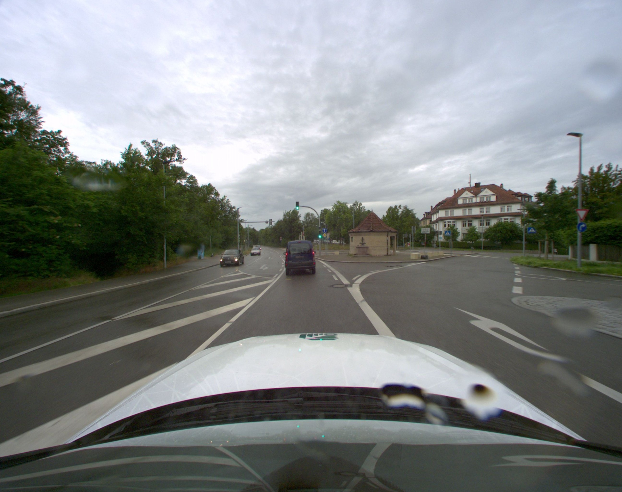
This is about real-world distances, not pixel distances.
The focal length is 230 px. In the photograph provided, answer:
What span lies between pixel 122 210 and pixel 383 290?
14981 millimetres

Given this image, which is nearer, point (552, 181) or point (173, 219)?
point (173, 219)

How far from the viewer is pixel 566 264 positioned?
14469 millimetres

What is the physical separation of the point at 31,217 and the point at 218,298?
10.4 metres

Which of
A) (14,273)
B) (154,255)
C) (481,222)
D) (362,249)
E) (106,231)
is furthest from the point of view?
(481,222)

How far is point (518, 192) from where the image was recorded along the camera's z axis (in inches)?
2284

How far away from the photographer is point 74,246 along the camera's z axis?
478 inches

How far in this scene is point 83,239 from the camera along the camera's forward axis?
1261 cm

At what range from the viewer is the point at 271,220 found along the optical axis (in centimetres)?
4090

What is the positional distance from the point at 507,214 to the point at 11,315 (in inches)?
2948

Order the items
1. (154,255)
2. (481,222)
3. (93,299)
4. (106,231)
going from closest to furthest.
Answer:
(93,299) → (106,231) → (154,255) → (481,222)

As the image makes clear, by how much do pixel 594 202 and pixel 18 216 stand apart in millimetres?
40211

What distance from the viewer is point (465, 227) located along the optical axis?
6257 cm

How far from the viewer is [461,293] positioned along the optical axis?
7.60m

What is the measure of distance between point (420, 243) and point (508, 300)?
70841 millimetres

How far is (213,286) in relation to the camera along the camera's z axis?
9443 millimetres

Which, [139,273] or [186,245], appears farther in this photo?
[186,245]

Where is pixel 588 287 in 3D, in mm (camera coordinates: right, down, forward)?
(10740, 1652, 9159)

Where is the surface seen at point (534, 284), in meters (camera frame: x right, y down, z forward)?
(8.93, 1.60, 9.47)

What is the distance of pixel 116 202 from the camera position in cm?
1637

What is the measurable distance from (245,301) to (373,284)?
470 cm

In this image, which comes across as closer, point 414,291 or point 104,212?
point 414,291

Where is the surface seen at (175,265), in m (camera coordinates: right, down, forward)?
(-12.26, 1.77, 20.32)
